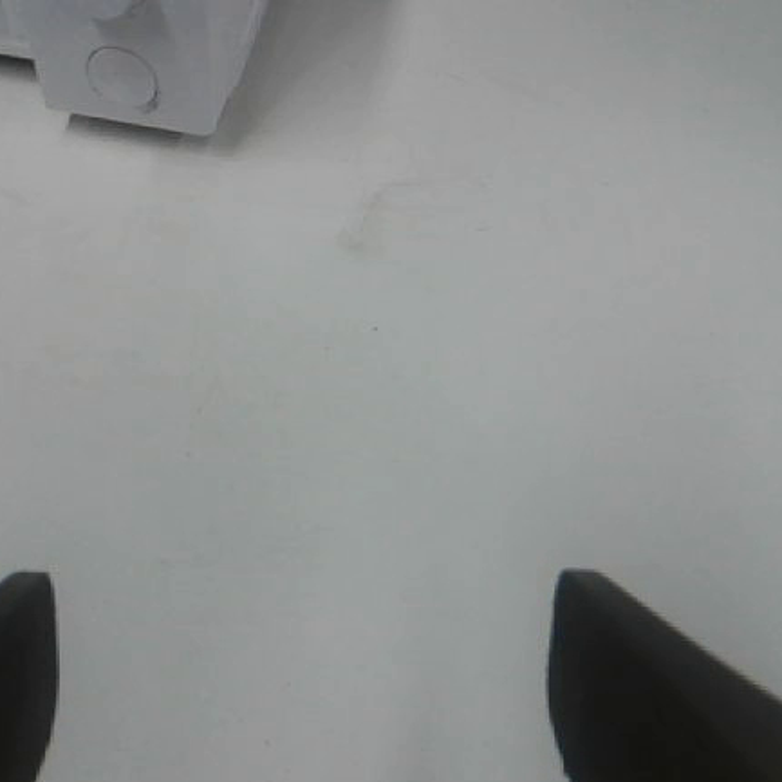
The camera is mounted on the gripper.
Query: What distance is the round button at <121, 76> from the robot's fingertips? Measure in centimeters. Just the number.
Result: 39.1
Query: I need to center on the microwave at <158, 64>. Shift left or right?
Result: left
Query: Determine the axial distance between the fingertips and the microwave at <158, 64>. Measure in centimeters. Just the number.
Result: 36.8
